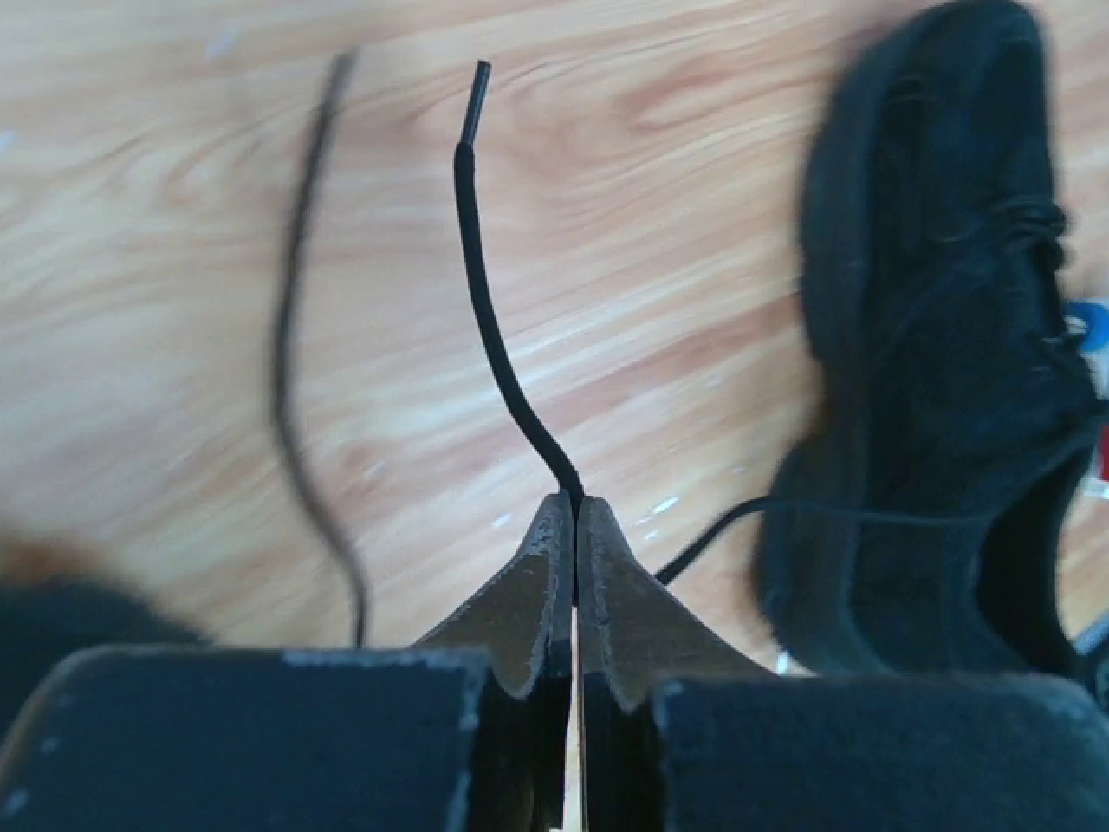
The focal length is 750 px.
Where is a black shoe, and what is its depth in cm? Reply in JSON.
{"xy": [960, 429], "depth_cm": 26.1}
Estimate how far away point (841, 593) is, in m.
0.294
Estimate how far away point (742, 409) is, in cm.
31.7
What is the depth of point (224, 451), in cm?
23.0
